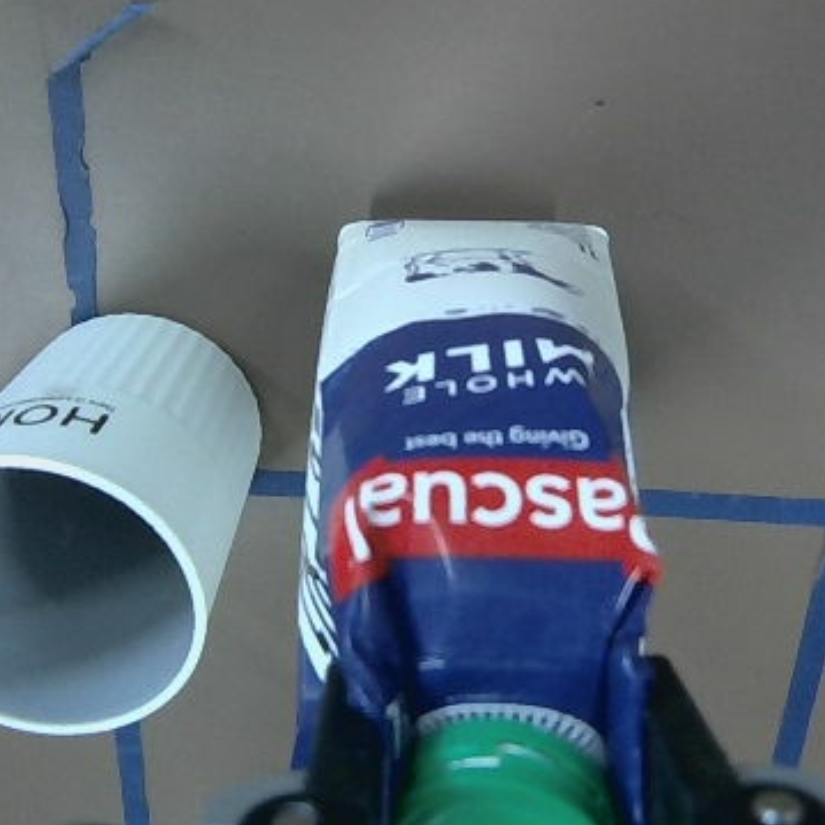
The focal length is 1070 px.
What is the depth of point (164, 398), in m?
0.287
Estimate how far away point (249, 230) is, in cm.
31.7
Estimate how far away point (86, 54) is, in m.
0.298
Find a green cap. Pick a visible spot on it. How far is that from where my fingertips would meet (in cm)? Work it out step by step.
Where the fingertips would meet: at (499, 720), depth: about 16.0 cm
Green cap: at (504, 805), depth: about 13.4 cm
Forward = object depth - fingertip depth = 13.4 - 16.0 = -2.6 cm
Right of the fingertips: about -0.1 cm
Down from the fingertips: about 0.1 cm
Distance = sqrt(forward^2 + right^2 + down^2) = sqrt((-2.6)^2 + (-0.1)^2 + 0.1^2) = 2.6 cm
